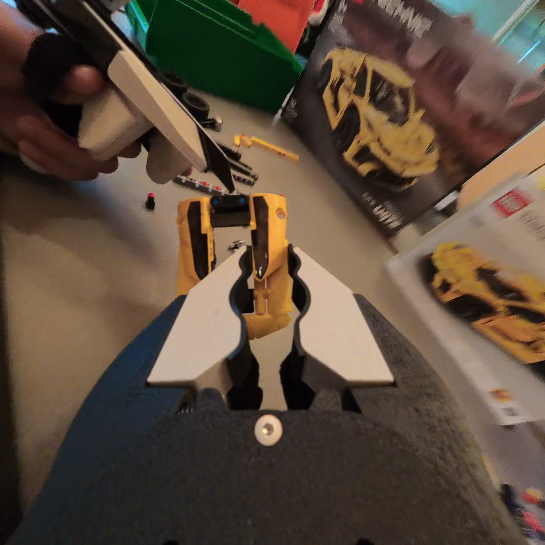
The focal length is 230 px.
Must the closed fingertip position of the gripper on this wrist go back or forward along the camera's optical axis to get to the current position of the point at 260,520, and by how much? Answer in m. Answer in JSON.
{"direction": "back", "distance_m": 0.114}

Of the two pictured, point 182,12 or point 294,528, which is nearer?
point 294,528

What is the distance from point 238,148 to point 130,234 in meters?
0.25

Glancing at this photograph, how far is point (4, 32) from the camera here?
0.412ft

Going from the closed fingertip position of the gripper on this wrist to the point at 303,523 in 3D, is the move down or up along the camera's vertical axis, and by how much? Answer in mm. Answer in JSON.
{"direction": "down", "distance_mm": 57}

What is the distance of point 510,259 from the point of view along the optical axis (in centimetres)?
28.2

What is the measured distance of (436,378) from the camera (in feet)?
0.21

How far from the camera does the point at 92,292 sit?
0.556 ft

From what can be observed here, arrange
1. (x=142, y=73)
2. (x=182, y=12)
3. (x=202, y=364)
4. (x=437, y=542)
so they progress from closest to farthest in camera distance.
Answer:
1. (x=437, y=542)
2. (x=202, y=364)
3. (x=142, y=73)
4. (x=182, y=12)

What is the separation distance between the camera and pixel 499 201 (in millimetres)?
281

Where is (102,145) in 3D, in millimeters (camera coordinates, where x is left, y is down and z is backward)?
(97, -73, -131)

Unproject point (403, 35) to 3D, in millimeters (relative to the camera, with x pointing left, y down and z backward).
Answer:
(-206, -373, -360)

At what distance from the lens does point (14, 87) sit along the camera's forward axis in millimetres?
145

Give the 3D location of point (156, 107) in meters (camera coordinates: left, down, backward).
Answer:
(0.060, -0.085, -0.118)

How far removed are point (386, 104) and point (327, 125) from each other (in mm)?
114

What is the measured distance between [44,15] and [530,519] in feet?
1.92

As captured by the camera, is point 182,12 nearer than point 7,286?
No

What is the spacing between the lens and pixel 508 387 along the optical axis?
1.001 feet

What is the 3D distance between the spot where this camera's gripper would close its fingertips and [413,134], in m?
0.40

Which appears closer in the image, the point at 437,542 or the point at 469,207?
the point at 437,542

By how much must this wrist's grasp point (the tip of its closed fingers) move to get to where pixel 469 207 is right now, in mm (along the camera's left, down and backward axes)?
(-263, -72, -152)

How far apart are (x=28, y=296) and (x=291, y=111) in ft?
1.86

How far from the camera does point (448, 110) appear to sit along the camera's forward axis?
350 mm

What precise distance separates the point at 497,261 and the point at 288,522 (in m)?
0.38

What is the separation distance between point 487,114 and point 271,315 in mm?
439

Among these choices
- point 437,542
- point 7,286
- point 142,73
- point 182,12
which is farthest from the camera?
point 182,12

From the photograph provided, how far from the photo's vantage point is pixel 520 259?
0.28m
